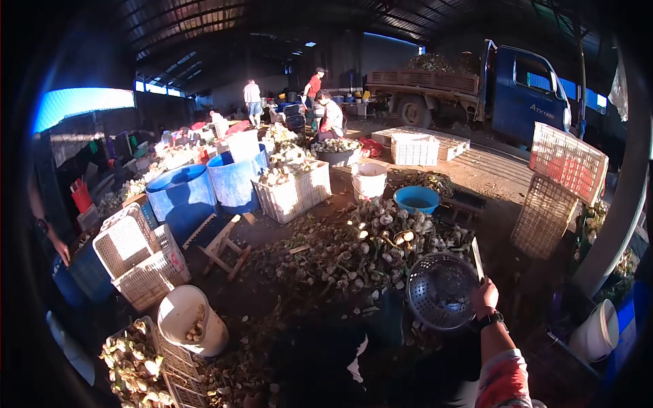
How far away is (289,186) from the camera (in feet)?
4.687

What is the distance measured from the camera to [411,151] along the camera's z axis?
7.591 ft

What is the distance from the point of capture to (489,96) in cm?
224.7

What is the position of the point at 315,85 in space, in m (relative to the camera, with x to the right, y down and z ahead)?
(-0.648, -2.759, 4.184)

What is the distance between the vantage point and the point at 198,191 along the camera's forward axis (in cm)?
130.5

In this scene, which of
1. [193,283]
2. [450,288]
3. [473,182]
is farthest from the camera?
[473,182]

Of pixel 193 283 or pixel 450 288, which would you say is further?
pixel 193 283

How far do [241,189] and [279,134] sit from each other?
6.067 feet

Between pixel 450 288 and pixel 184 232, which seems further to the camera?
pixel 184 232

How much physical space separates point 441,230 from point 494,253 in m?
0.410

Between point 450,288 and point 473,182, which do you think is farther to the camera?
point 473,182

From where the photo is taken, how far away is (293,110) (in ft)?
12.271

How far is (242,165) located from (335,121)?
1.852 meters

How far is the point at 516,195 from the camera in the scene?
164.9 cm

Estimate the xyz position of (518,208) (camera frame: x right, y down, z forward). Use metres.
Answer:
(1.618, 0.016, 1.456)

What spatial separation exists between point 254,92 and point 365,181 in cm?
659.0

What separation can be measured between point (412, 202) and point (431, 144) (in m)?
1.214

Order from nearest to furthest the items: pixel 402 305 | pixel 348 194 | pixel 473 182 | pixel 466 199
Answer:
pixel 402 305, pixel 466 199, pixel 348 194, pixel 473 182

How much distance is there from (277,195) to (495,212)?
1.727 metres

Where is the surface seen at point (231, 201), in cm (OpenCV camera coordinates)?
(-96.3, -4.7, 161.7)

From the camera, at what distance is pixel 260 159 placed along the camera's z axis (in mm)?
1569

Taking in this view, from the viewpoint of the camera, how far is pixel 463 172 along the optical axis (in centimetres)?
223.2

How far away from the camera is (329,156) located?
7.631 feet
